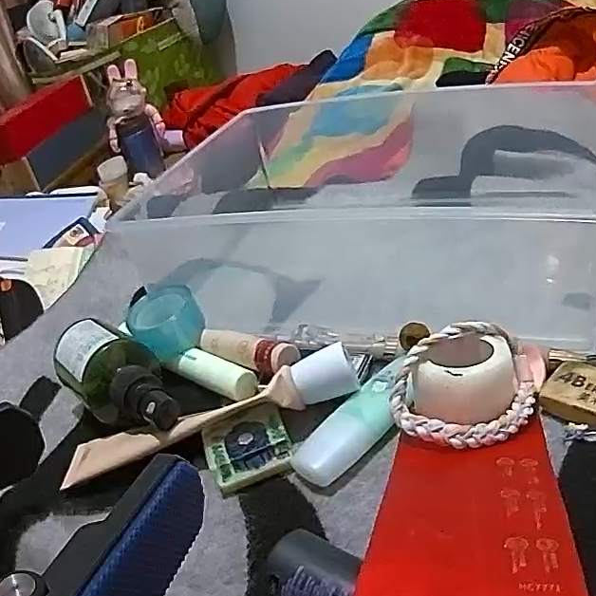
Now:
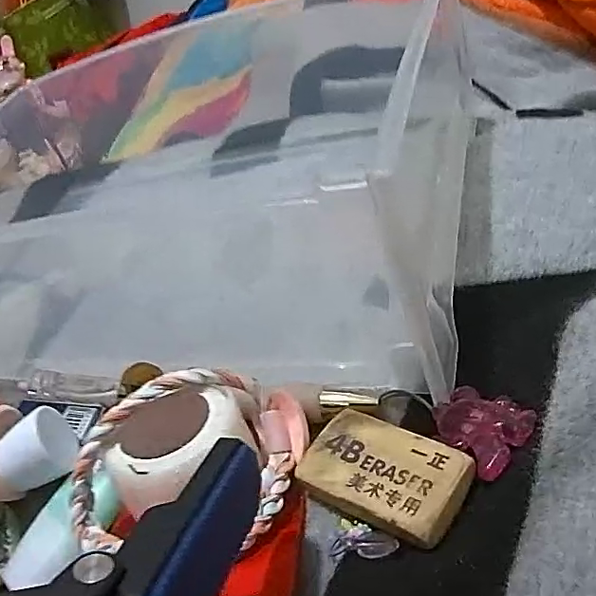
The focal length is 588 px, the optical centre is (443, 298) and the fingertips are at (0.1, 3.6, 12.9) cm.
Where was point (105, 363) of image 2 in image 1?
[366, 324]
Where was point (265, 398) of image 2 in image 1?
[519, 346]
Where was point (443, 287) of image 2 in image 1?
out of view
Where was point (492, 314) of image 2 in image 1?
out of view
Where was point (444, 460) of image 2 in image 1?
out of view
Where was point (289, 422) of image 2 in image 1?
[532, 364]
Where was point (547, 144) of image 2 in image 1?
out of view
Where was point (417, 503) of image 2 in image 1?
out of view
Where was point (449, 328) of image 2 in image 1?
out of view
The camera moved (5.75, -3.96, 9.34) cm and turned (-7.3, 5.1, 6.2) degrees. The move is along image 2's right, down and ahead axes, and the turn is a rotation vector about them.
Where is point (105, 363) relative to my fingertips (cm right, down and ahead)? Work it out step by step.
Same point in image 1: (366, 324)
Lens distortion: too large to triangulate
Depth by eye ≈ 17.4 cm
Right of the camera ≈ -11.4 cm
Down from the camera ≈ 2.2 cm
From the fingertips = (right, down, depth) - fingertips = (-11.4, 2.2, 17.4) - (0.1, 3.6, 12.9) = (-11.5, -1.4, 4.5) cm
If I closed now, would that point be between the fingertips? no
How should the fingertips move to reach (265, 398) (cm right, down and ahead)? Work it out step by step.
Same point in image 1: (519, 346)
Lens distortion: small
With the camera's turn undone = (519, 346) rotated by (7.3, -5.1, -6.2) degrees = (467, 265)
Disparity in x = 467 - 265 = 202 px
Pixels from centre = 467 - 443 = 24 px
Depth = (focal length · move right - pixels from centre · move ahead) / disparity = (588 · 5.75 - 24 · 9.34) / 202 = (3381 - 224.16) / 202 = 3156.84 / 202 = 15.6 cm
Right of the camera ≈ -4.9 cm
Down from the camera ≈ 2.8 cm
From the fingertips = (right, down, depth) - fingertips = (-4.9, 2.8, 15.6) - (0.1, 3.6, 12.9) = (-5.0, -0.8, 2.7) cm
If I closed now, would that point be between the fingertips? no
